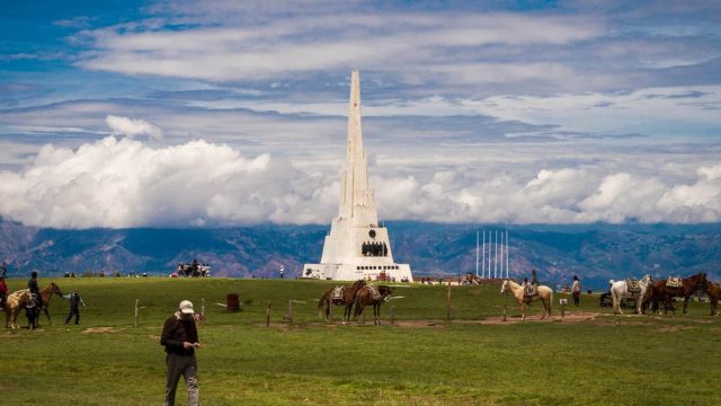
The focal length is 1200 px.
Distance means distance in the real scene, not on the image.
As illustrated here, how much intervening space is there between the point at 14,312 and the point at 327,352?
1921 centimetres

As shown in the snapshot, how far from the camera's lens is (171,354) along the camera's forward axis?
29109 mm

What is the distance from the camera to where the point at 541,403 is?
109 feet

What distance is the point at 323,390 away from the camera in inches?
1415

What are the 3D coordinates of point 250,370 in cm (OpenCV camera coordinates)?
(-377, 574, 4116)

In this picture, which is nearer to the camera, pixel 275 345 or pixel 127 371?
pixel 127 371

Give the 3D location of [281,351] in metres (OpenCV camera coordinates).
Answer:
(-3.18, 5.92, 47.97)

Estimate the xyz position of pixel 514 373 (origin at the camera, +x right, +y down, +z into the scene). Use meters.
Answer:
(5.10, 5.66, 39.75)

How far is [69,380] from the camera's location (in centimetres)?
3916

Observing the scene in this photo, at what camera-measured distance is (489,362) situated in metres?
43.0

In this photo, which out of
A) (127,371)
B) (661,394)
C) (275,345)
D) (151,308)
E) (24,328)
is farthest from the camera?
(151,308)

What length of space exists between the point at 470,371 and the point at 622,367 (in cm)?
529

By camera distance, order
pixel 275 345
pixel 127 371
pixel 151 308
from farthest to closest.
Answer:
pixel 151 308, pixel 275 345, pixel 127 371

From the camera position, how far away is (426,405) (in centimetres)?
3269

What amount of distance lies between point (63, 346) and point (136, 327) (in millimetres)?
9162

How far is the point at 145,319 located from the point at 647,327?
2729cm

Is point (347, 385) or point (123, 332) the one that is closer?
point (347, 385)

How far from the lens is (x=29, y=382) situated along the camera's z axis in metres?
37.8

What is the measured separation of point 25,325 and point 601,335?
29617mm

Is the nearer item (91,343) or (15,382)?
(15,382)

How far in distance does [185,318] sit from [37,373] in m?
14.0

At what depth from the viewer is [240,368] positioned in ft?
138

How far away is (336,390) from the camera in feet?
117
